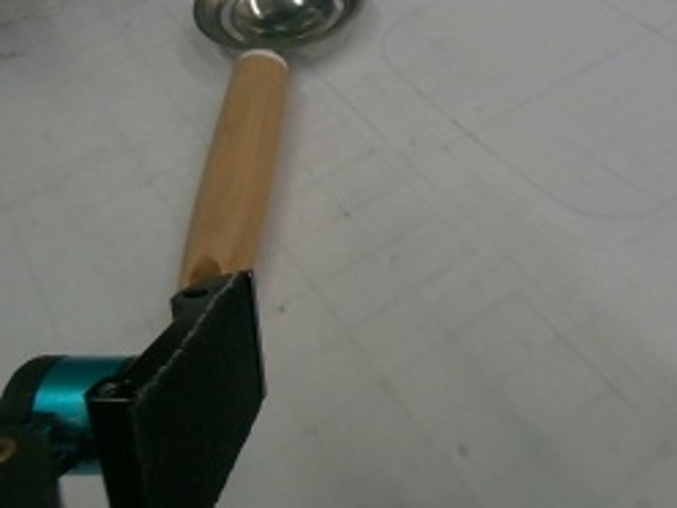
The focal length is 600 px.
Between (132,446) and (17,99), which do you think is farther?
(17,99)

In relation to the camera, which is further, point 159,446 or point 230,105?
point 230,105

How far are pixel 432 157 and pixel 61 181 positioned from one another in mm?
137

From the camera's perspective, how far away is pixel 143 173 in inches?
9.08

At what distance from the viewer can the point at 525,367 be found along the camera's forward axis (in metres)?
0.157

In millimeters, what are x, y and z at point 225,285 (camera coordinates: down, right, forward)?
(5, -17, 96)

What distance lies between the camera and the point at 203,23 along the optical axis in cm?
26.5

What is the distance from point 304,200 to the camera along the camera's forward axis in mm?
209

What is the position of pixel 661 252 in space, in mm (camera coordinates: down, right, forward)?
(-1, 100, 172)

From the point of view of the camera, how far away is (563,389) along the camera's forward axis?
15.2 cm

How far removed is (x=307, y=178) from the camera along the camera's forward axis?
216 mm

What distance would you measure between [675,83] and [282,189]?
15.6 cm

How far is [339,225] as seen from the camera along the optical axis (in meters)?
0.200

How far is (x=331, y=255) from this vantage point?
0.633ft

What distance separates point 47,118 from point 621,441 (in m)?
0.246

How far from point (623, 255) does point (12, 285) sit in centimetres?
19.6

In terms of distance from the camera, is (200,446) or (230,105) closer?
(200,446)

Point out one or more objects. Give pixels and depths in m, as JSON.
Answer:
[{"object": "handle", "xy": [238, 159], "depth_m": 0.202}]
